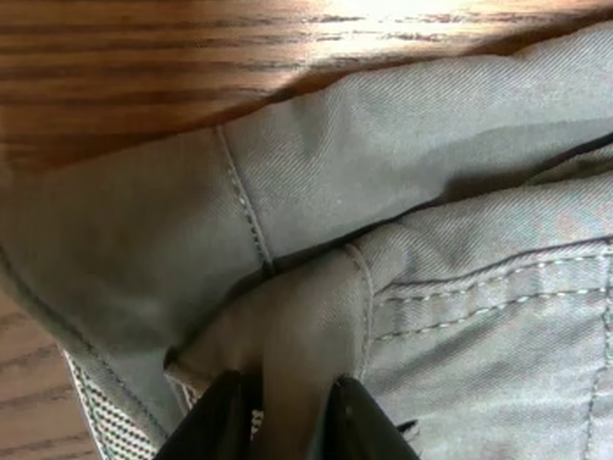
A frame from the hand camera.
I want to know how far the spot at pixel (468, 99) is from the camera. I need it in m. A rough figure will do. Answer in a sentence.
In this image, the depth of the spot at pixel (468, 99) is roughly 0.10 m.
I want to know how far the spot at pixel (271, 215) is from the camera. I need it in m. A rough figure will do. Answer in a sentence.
In this image, the depth of the spot at pixel (271, 215) is roughly 0.10 m.
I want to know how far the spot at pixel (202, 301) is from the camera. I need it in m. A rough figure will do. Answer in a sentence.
In this image, the depth of the spot at pixel (202, 301) is roughly 0.11 m.
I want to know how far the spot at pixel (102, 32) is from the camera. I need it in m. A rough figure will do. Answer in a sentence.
In this image, the depth of the spot at pixel (102, 32) is roughly 0.09 m.
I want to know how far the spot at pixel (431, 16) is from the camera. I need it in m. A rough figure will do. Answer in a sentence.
In this image, the depth of the spot at pixel (431, 16) is roughly 0.10 m.
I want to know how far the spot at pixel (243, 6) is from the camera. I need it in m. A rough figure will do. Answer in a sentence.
In this image, the depth of the spot at pixel (243, 6) is roughly 0.09 m.
